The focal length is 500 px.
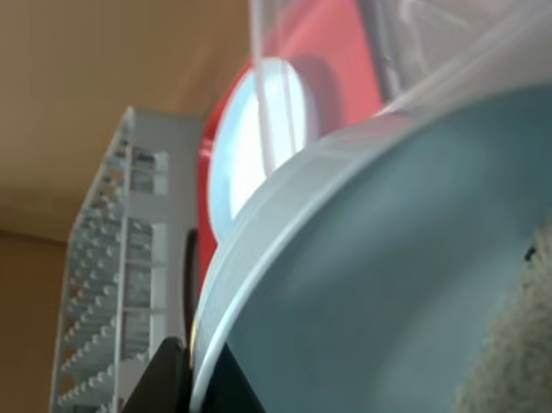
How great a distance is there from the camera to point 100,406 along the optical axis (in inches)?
26.85

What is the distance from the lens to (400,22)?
331mm

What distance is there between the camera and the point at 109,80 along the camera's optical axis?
0.80m

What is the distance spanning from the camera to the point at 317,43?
1.380ft

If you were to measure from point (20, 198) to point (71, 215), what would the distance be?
13.9cm

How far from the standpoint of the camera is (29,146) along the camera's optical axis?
95.4 cm

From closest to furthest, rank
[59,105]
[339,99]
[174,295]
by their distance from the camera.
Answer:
[339,99] → [174,295] → [59,105]

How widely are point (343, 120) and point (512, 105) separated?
0.868ft

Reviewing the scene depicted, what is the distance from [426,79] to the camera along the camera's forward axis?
30.7 cm

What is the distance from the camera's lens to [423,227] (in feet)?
0.43

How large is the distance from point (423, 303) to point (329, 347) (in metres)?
0.03

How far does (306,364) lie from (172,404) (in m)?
0.07

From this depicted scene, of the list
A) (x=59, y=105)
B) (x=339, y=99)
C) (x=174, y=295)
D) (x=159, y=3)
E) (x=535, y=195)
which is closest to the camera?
(x=535, y=195)

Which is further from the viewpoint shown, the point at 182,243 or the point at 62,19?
the point at 62,19

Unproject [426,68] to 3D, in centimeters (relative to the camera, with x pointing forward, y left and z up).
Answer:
(31.2, -8.8, 8.3)

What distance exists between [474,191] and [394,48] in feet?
0.74

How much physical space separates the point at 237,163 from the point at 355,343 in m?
0.38

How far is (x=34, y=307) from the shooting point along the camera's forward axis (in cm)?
125.7

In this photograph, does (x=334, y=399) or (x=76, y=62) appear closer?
(x=334, y=399)

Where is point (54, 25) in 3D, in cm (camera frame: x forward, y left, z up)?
(67.1, 32.1, 26.4)

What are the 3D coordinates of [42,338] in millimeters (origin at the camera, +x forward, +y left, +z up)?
(1222, 599, -342)

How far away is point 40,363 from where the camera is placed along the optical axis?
3.914ft

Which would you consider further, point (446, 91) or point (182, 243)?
point (182, 243)
